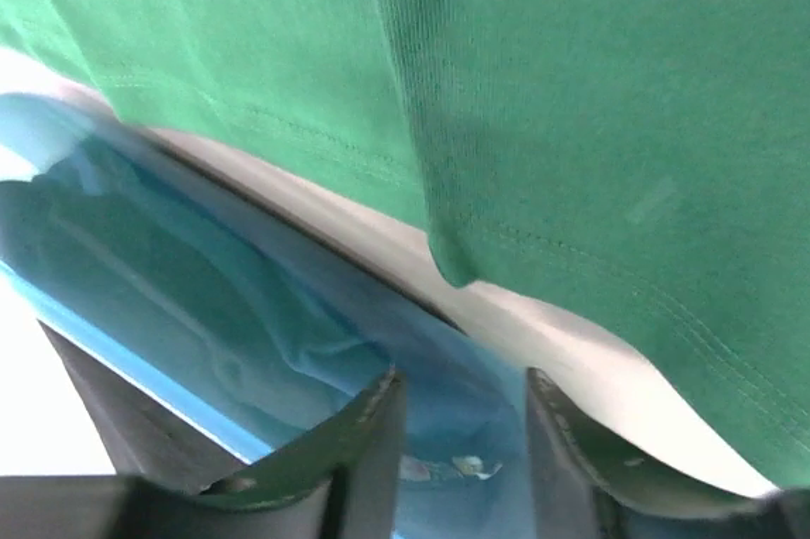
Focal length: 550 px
**Question:** need to line the fingers up with the cloth located at (654, 153), which way, left or right?
**Answer:** Right, judging by the image.

